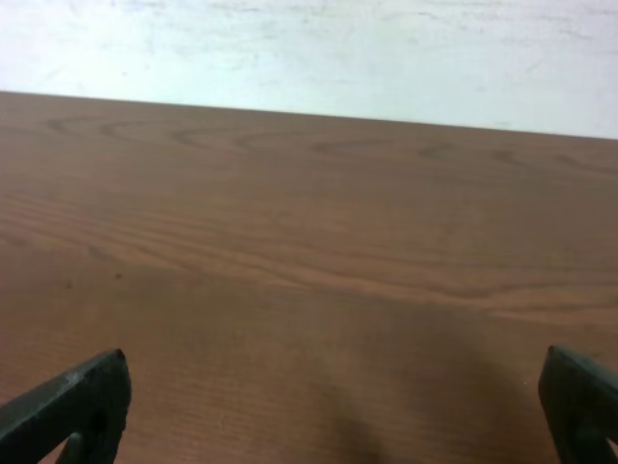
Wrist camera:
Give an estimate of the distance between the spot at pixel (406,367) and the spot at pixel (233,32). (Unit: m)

0.506 m

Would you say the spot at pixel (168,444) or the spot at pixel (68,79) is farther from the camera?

The spot at pixel (68,79)

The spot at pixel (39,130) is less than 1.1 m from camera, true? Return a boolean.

True

